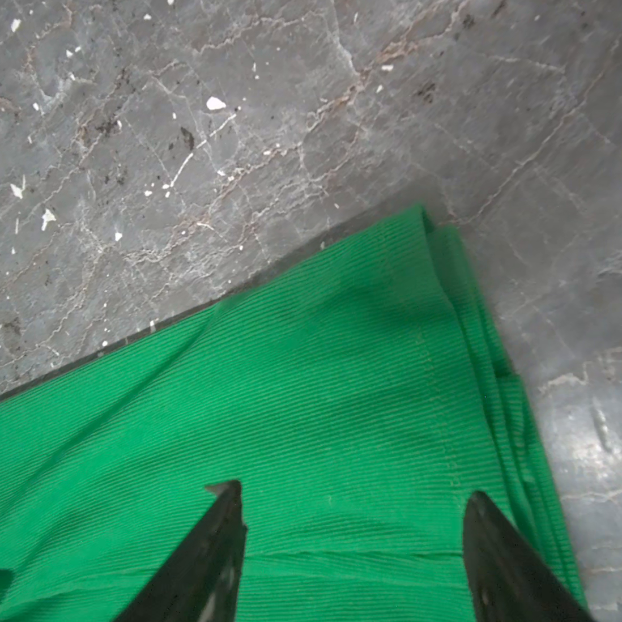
<question>How far should I advance the hand so its fingertips are level with the green cloth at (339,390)?</question>
<answer>About 5.6 cm</answer>
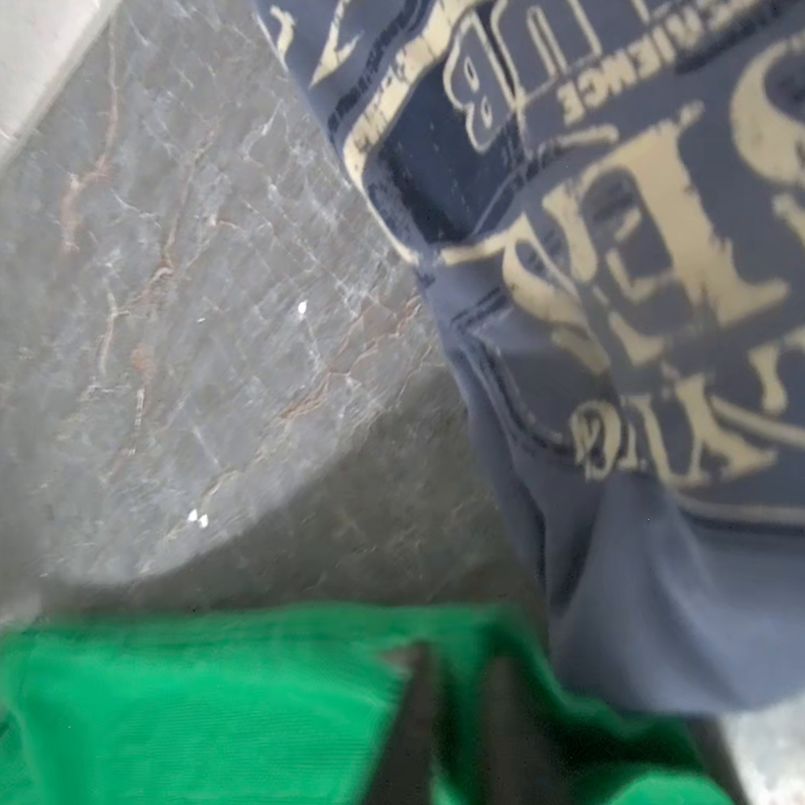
<question>How far should I advance the hand so its fingertips are level with the green cloth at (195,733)?</question>
<answer>About 8.7 cm</answer>
